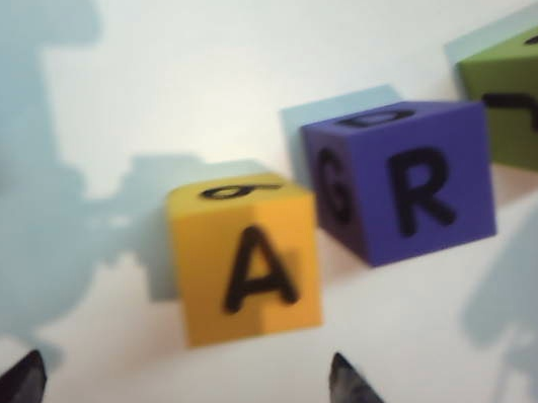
> How far are you from the yellow-orange cube at (240,230)? Measure from the fingertips.
~6.3cm
> lateral/vertical alignment correction for the green block at (504,75)
right: 11.5cm / up: 2.9cm
> Depth to the green block at (504,75), please.
~18.2cm
